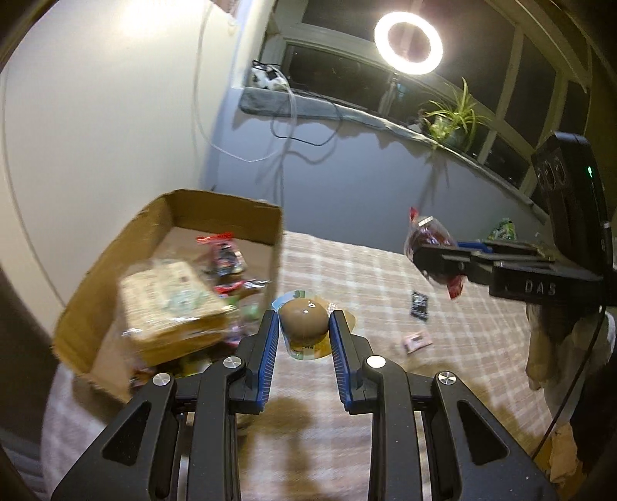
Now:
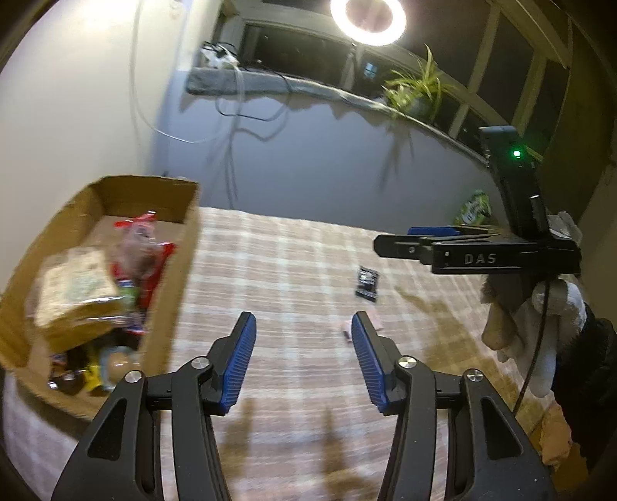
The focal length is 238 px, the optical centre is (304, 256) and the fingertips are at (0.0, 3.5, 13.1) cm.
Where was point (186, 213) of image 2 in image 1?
[275, 237]
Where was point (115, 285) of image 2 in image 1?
[222, 300]
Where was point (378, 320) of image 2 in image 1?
[429, 336]
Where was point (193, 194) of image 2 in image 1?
[279, 219]
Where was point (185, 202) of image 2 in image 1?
[269, 225]
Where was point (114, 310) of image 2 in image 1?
[222, 325]
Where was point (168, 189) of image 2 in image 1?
[248, 210]
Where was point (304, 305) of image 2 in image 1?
[372, 322]
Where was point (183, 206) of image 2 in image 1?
[268, 228]
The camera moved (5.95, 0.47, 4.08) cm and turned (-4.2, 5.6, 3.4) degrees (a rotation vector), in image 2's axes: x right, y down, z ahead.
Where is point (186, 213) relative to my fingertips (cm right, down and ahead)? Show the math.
Match in image 1: (275, 237)
Lens distortion: too large to triangulate
Depth ≈ 27.0 cm
Right of the camera ≈ -14.8 cm
Down from the camera ≈ -5.4 cm
From the fingertips = (right, down, depth) - fingertips = (-14.8, -5.4, 27.0) - (0.0, 3.5, 13.1) = (-14.8, -8.9, 13.9) cm
Between the fingers? no
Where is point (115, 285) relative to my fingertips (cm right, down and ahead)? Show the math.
Match in image 1: (222, 300)
Lens distortion: too large to triangulate
Depth ≈ 13.4 cm
Right of the camera ≈ -14.0 cm
Down from the camera ≈ 2.2 cm
From the fingertips = (right, down, depth) - fingertips = (-14.0, 2.2, 13.4) - (0.0, 3.5, 13.1) = (-14.0, -1.3, 0.3) cm
Between the fingers? no
